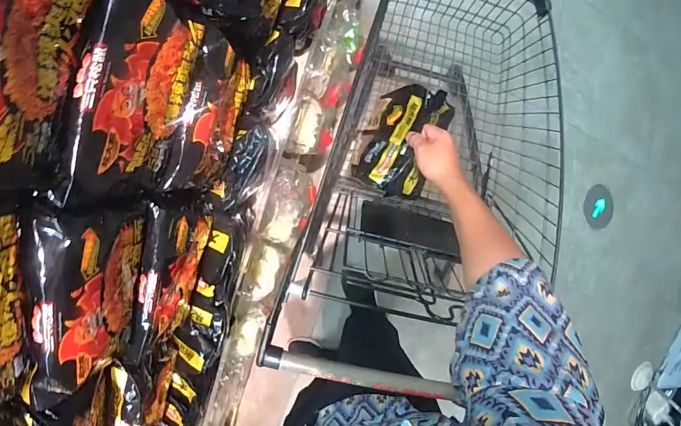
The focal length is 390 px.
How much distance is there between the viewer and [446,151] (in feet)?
1.931

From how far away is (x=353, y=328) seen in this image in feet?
3.068

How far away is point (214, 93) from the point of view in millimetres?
375

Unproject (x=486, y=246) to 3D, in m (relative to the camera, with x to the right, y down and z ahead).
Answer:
(0.188, 0.040, 0.479)

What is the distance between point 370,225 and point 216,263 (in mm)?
435

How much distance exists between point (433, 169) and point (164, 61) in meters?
0.416

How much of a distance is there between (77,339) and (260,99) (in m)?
0.352

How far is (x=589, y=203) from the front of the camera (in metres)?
1.348

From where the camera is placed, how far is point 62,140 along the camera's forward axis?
0.227m

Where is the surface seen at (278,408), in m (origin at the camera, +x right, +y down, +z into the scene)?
(-0.239, 0.788, 1.430)

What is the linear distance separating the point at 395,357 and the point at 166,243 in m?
0.595

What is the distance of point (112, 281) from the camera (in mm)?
309

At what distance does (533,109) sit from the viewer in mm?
703

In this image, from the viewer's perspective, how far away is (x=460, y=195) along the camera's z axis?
541 millimetres

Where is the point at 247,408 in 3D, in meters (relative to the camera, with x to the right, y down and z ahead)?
(-0.357, 0.775, 1.391)

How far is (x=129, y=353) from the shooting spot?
1.259 feet

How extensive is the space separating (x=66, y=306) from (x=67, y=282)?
0.067ft
